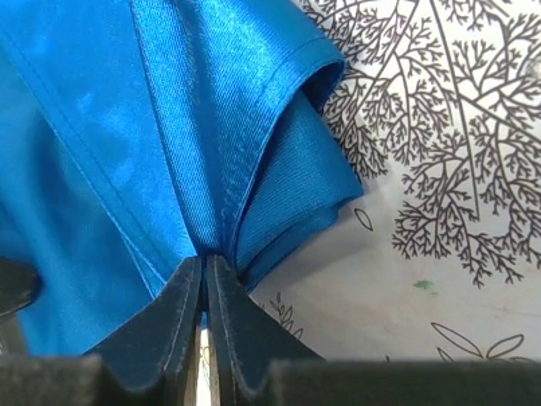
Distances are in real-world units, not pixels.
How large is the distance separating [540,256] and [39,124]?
17.9 centimetres

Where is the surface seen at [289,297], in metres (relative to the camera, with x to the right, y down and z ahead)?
(0.005, 0.025, 0.139)

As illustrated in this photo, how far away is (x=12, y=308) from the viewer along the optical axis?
17.0 cm

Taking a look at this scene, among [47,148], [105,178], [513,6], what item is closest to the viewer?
[513,6]

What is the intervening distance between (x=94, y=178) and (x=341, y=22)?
0.311 ft

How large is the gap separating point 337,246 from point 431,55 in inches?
1.83

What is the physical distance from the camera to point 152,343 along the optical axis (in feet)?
0.278

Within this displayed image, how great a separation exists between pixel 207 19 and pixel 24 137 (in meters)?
0.128

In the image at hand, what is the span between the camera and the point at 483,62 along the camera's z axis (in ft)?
0.304

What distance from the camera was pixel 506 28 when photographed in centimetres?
8.9

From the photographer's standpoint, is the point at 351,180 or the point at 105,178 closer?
the point at 351,180

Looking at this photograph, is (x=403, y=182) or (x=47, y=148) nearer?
(x=403, y=182)

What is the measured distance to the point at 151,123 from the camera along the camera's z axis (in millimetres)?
145

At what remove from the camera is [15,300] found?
16.9 centimetres

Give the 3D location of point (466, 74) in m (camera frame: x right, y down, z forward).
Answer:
(0.034, -0.022, 0.095)

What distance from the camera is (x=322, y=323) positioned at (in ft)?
0.437

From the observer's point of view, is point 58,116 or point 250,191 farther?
point 58,116

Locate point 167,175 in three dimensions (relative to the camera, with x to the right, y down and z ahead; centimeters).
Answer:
(-2.8, -0.8, 14.3)

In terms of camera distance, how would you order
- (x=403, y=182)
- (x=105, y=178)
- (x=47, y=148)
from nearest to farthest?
(x=403, y=182) < (x=105, y=178) < (x=47, y=148)

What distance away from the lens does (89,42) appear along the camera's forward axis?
6.13 inches

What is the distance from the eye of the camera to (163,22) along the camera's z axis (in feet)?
0.404

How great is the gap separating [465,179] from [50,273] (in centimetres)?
15.8
